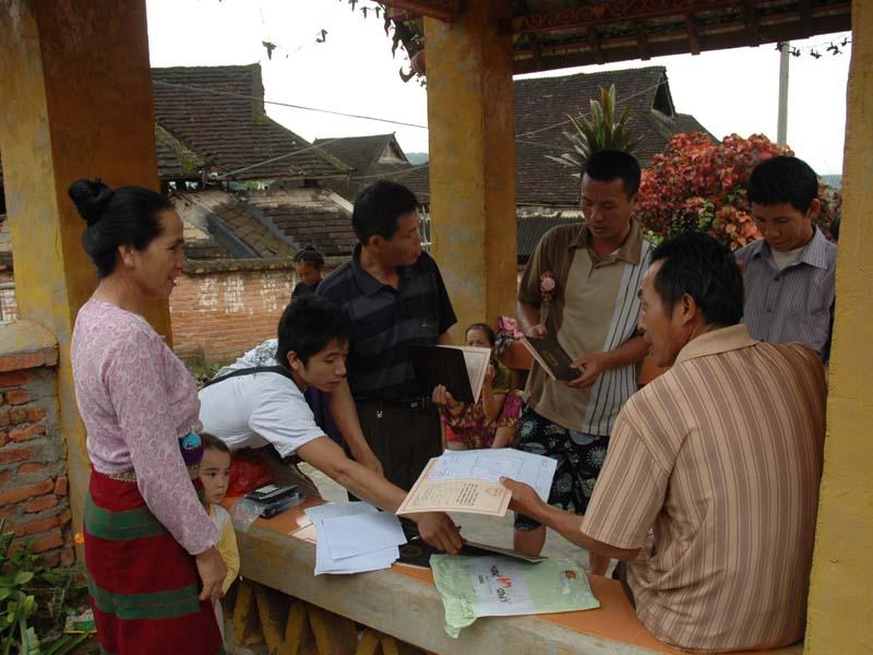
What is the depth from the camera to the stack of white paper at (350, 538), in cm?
243.8
